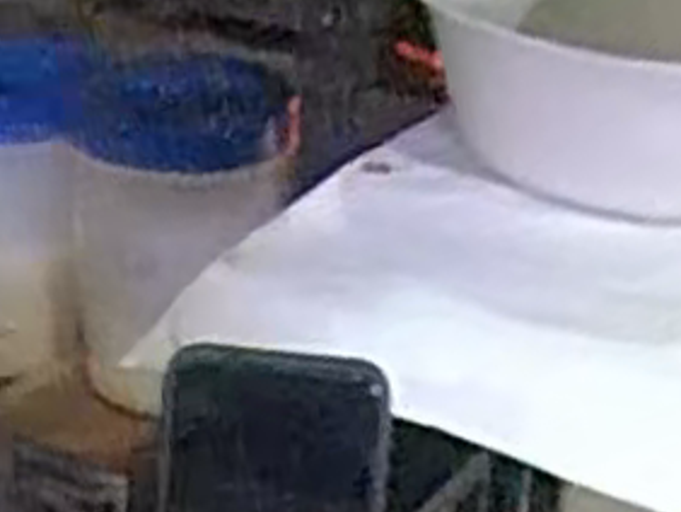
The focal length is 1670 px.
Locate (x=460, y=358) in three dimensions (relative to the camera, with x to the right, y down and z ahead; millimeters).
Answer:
(51, 45, 731)

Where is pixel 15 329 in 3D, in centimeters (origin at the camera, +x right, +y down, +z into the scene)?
(-25.3, 5.8, 128.4)

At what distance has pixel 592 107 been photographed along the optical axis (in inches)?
33.51

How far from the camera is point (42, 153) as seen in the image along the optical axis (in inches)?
46.36

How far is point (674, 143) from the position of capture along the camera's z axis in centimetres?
86.6

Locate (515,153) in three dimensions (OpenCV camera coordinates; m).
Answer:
(0.090, -0.053, 0.875)

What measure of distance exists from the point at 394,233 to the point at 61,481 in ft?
0.690

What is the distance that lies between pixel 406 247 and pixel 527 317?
8.1cm

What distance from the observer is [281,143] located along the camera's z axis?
47.44 inches

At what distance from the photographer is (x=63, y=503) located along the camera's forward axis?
82.1 centimetres

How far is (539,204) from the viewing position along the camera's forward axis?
2.820 feet

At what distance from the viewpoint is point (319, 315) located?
75.4 centimetres

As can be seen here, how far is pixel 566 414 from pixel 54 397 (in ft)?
2.034

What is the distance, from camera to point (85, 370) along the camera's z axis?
1208 mm

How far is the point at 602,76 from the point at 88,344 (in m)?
0.557

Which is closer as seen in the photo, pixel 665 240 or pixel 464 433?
pixel 464 433

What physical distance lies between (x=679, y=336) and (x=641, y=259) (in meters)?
0.077

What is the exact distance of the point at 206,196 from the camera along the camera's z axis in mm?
1122

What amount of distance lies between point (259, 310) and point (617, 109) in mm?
219
